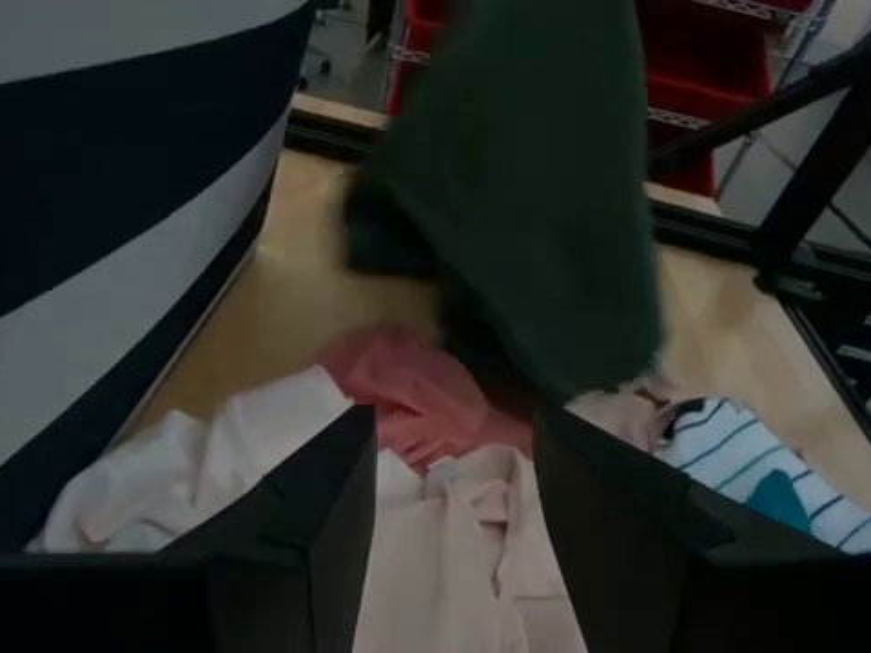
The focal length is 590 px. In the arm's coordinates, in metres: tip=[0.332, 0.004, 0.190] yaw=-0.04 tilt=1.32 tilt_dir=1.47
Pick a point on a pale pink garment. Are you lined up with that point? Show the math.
Pale pink garment: at (387, 365)
Going straight down, the gripper lands: below the picture
Error right in the picture ≈ 0.011 m
Error up in the picture ≈ 0.209 m
Picture right, in the arm's axes = (cos(yaw), sin(yaw)) = (cos(-0.04), sin(-0.04)) = (0.999, -0.040)
Picture up, in the arm's axes = (-sin(yaw), cos(yaw)) = (0.040, 0.999)
Move = error right × picture right + error up × picture up = 0.011 × (0.999, -0.040) + 0.209 × (0.040, 0.999) = (0.019, 0.208) m
New position = tip + move = (0.332, 0.004) + (0.019, 0.208) = (0.351, 0.212) m
Length of the move = √(0.019² + 0.208²) = 0.209 m
Lined up (within 0.02 m)? 0.209 ≥ 0.02, so no
